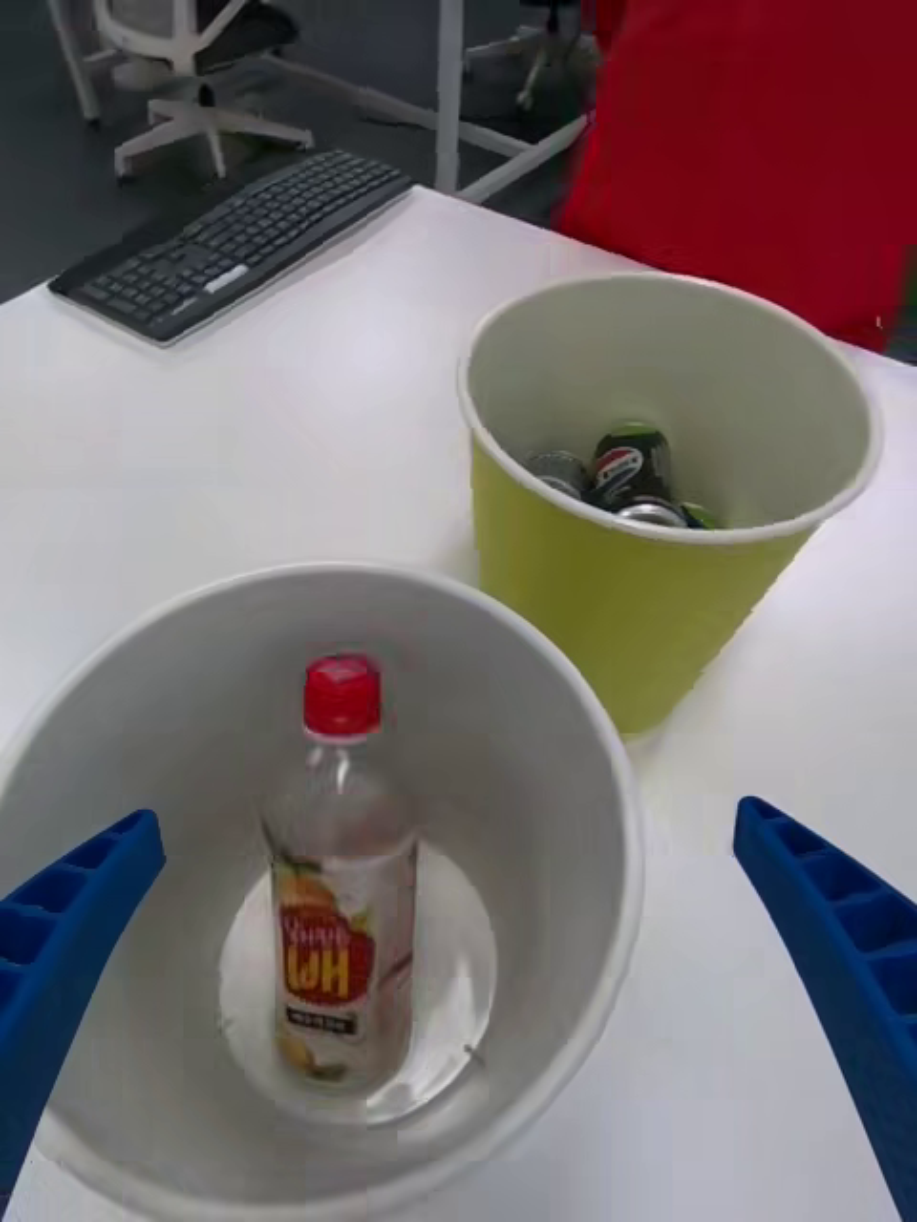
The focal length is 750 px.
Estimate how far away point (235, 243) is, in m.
0.798
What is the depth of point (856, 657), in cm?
54.4
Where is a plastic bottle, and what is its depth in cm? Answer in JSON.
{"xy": [341, 896], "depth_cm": 28.7}
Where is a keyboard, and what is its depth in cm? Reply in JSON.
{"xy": [230, 239], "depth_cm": 80.3}
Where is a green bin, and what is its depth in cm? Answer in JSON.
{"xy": [631, 594], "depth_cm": 35.2}
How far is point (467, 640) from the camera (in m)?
0.313
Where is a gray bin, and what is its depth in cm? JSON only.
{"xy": [572, 762], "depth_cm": 29.1}
